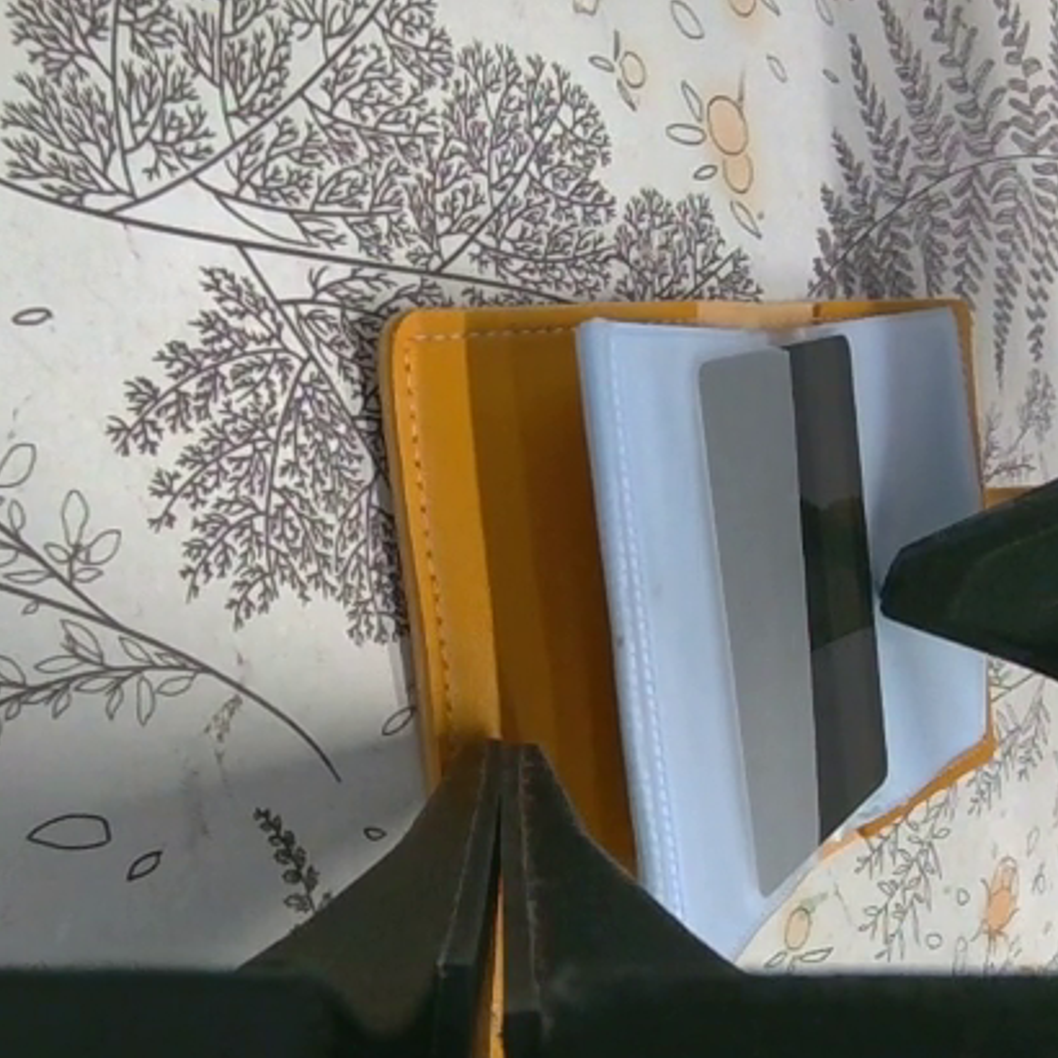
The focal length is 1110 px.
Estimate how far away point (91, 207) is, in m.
0.116
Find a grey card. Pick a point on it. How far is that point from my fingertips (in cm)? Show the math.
Where the fingertips would meet: pixel (503, 762), depth ≈ 14.9 cm
Grey card: pixel (744, 385), depth ≈ 16.8 cm
Ahead = object depth − fingertip depth = 16.8 − 14.9 = 1.9 cm
Right of the fingertips ≈ 3.6 cm
Down from the fingertips ≈ -5.5 cm
Distance = √(ahead² + right² + down²) = √(1.9² + 3.6² + (-5.5)²) = 6.8 cm
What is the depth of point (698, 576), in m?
0.160
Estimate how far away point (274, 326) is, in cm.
13.1
